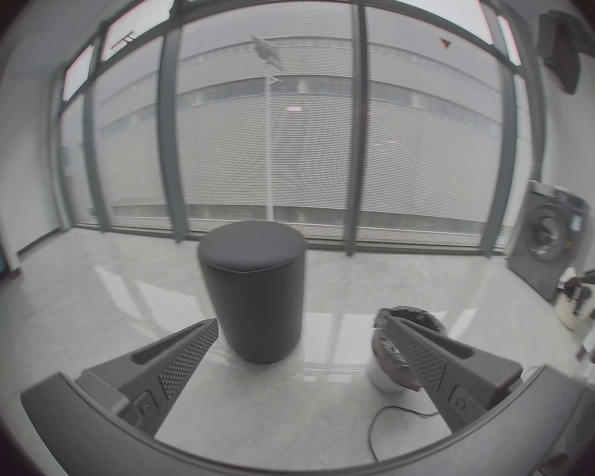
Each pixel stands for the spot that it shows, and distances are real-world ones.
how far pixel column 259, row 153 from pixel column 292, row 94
18.6 inches

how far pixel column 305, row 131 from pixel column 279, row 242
36.8 inches

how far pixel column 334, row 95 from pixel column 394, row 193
32.1 inches

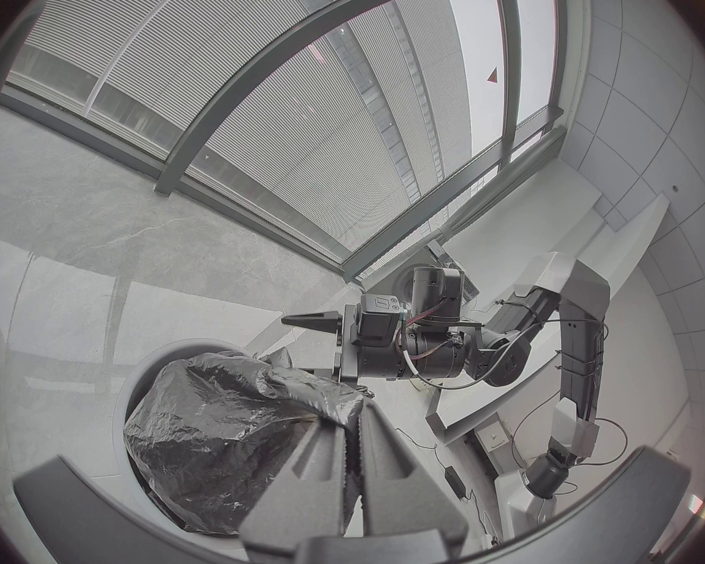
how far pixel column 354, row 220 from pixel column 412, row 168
22.0 inches

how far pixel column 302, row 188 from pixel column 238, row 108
20.5 inches

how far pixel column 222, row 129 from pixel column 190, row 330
30.1 inches

